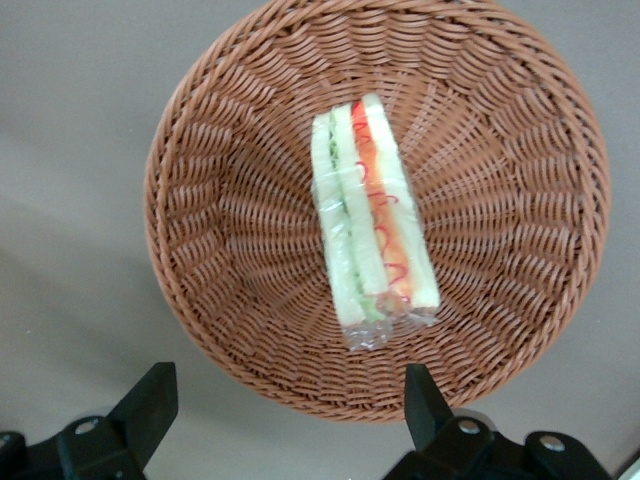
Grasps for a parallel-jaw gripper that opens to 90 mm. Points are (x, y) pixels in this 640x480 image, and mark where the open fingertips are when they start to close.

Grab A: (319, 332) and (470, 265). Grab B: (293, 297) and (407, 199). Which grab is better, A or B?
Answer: A

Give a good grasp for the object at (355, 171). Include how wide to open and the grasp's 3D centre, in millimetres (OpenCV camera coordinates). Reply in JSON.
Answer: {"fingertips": [[315, 306], [453, 244]], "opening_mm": 79, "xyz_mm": [31, 16, 202]}

